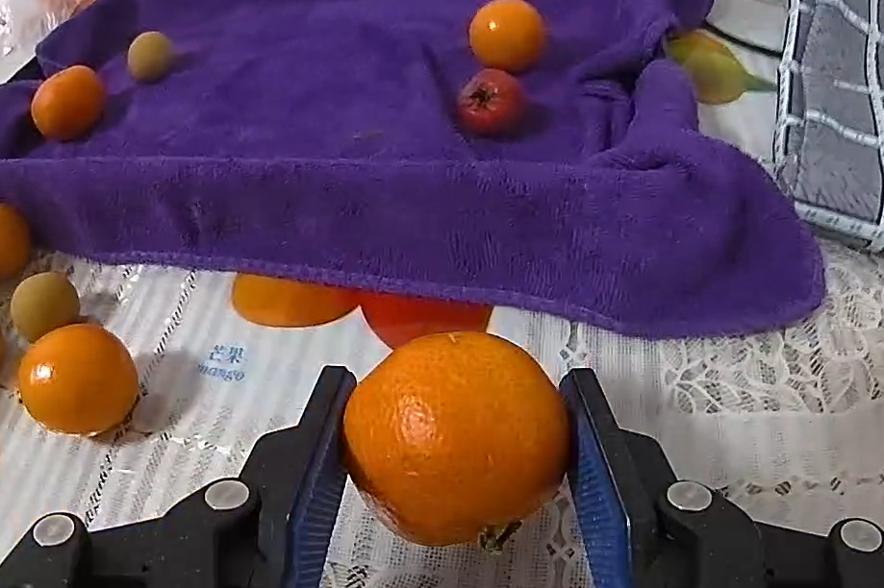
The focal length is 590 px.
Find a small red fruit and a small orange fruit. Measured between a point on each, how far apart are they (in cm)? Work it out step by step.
Small red fruit: at (491, 103), depth ~ 19.8 cm
Small orange fruit: at (507, 33), depth ~ 22.5 cm
Offset in the image plane ~ 3.6 cm
Depth offset = 22.5 - 19.8 = 2.7 cm
Straight-line distance = sqrt(offset in the image plane**2 + depth offset**2) = sqrt(3.6**2 + 2.7**2) = 4.5 cm
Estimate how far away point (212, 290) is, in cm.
18.0
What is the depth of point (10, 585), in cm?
4.7
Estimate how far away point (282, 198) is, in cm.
16.2
